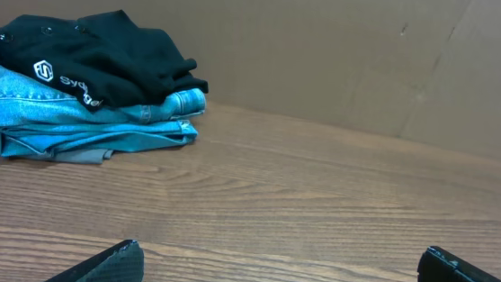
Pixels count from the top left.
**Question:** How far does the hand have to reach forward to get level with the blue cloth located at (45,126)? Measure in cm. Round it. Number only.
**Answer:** 23

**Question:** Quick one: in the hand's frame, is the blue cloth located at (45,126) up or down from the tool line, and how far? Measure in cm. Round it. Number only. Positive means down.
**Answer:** 4

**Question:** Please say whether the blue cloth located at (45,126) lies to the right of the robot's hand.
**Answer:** No

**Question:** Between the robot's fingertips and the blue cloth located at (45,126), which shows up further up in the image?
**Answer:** The blue cloth located at (45,126)

